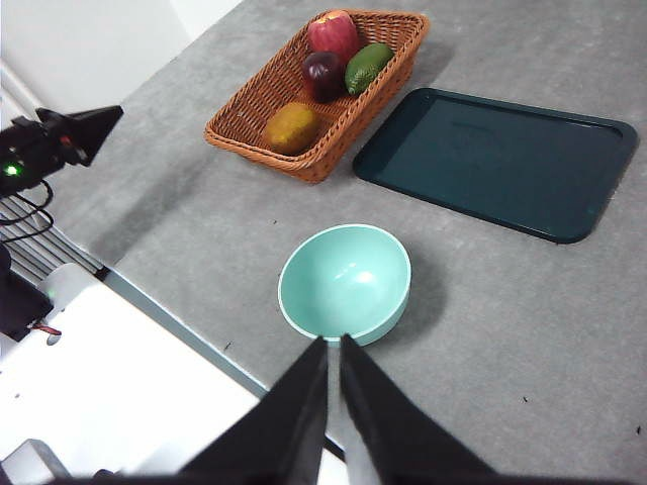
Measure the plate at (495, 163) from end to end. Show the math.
True size ≈ 27.3 cm
Edges: (385, 119), (615, 190)
Apparent size = √((615 - 385)² + (190 - 119)²) = 241 px
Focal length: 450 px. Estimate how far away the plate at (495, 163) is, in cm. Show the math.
Depth = focal length · true size / apparent size = 450 · 27.3 / 241 = 51.0 cm
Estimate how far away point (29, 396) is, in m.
0.485
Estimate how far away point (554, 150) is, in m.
0.479
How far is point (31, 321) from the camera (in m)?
0.534
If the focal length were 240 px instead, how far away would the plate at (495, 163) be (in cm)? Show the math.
Depth = focal length · true size / apparent size = 240 · 27.3 / 241 = 27.2 cm
